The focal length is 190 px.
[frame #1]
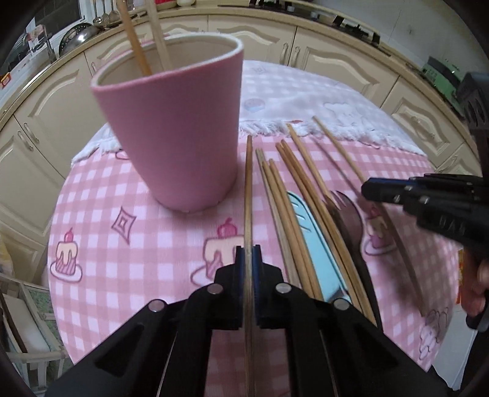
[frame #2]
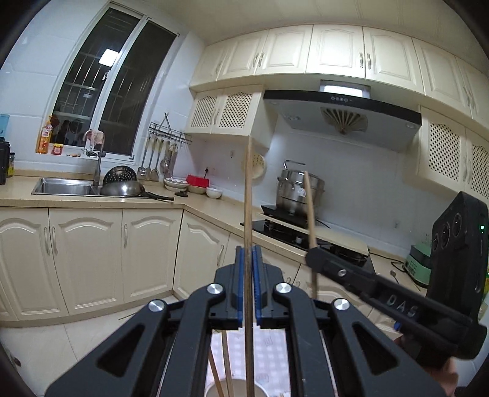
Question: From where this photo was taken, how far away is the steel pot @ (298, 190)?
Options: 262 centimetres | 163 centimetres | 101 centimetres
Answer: 101 centimetres

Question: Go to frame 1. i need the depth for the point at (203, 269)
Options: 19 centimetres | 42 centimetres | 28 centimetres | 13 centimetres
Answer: 13 centimetres

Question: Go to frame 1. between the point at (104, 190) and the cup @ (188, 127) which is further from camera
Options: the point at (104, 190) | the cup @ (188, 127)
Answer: the point at (104, 190)

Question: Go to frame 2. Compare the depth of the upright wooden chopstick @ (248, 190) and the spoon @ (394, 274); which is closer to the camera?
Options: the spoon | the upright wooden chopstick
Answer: the upright wooden chopstick

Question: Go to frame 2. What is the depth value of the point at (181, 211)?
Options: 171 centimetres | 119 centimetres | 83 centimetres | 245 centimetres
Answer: 119 centimetres

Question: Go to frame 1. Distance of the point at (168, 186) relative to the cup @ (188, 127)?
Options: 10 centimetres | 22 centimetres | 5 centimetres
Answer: 5 centimetres

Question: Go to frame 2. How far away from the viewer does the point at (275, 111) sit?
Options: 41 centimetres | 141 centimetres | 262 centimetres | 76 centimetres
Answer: 141 centimetres

